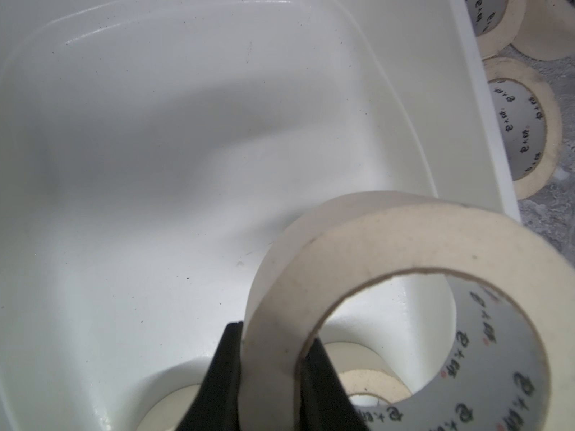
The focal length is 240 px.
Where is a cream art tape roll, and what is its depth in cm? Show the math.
Pixel: (527, 108)
Edge pixels: (514, 60), (545, 183)
Size in the image = sqrt((545 - 514)^2 + (183 - 60)^2) = 127 px
Physical size: about 10.1 cm
Distance from the camera = focal length * physical size / size in the image = 240 * 10.1 / 127 = 19.1 cm
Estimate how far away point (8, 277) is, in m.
0.164
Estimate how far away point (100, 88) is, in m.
0.195
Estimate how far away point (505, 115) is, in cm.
22.9
